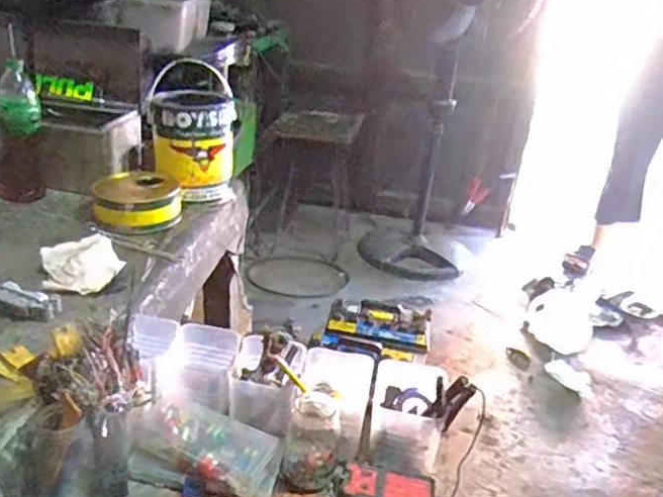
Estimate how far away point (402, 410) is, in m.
0.75
